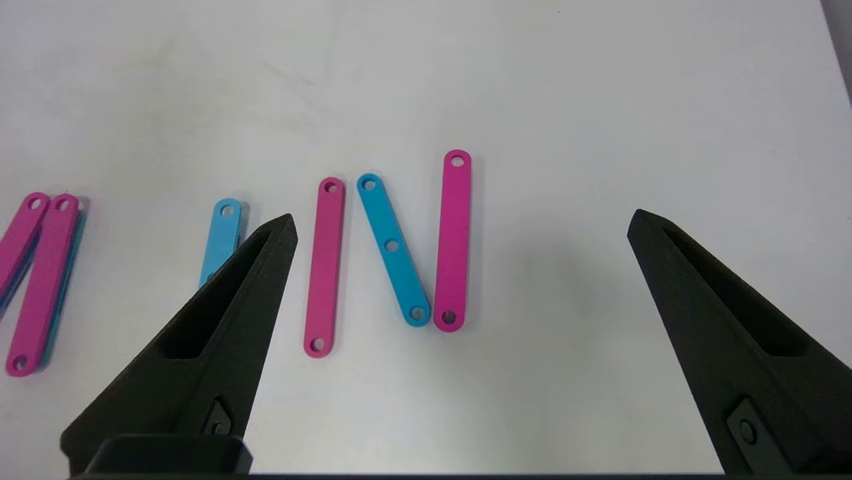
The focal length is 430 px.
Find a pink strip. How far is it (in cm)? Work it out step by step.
Position in the image: (333, 191)
Edge pixels: (317, 357), (334, 177)
Size in the image = √((334 − 317)² + (357 − 177)²) = 181 px
Physical size ≈ 12.9 cm
Distance from the camera = focal length × physical size / size in the image = 430 × 12.9 / 181 = 30.6 cm
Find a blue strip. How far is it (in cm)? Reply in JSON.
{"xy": [413, 301], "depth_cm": 28.4}
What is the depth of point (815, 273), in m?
0.283
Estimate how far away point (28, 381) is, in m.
0.286
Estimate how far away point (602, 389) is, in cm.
26.5
